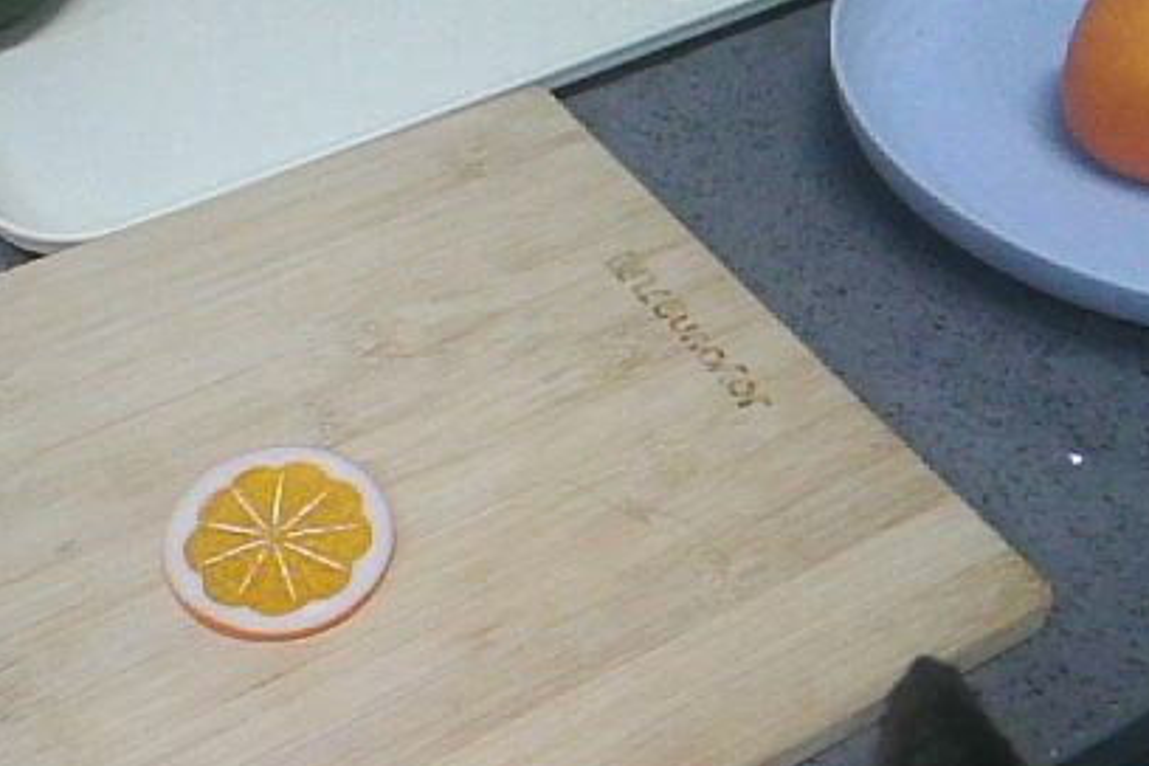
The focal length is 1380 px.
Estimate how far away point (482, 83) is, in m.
0.483
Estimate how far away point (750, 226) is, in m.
0.436
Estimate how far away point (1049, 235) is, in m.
0.419
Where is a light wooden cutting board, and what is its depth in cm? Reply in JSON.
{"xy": [677, 561], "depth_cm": 34.4}
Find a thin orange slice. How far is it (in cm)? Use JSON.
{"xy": [277, 553], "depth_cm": 34.3}
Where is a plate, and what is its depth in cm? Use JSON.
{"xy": [953, 21], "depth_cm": 48.2}
